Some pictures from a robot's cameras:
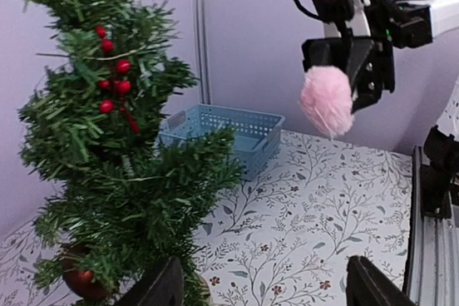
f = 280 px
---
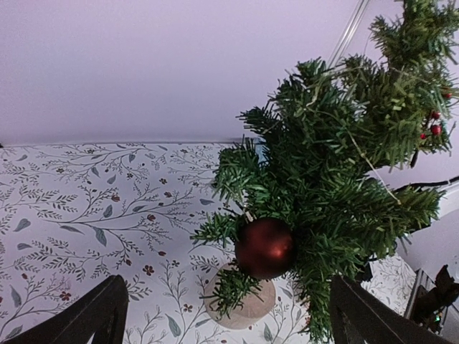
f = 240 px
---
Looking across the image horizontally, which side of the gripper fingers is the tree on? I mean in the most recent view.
Right.
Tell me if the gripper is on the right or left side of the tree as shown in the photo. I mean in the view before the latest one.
Right.
